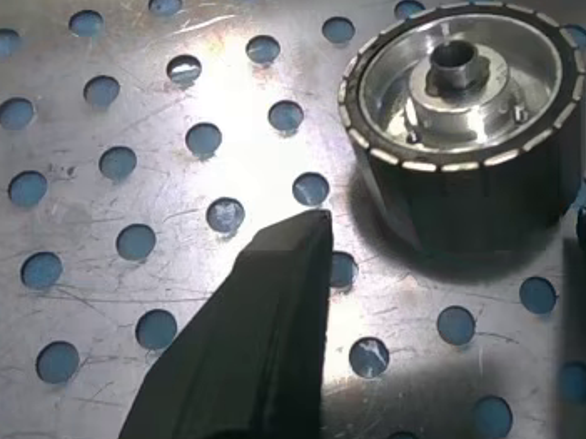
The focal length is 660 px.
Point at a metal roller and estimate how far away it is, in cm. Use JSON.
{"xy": [461, 102], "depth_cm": 10.0}
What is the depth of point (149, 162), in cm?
11.5
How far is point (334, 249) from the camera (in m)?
0.111
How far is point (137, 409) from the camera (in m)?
0.065
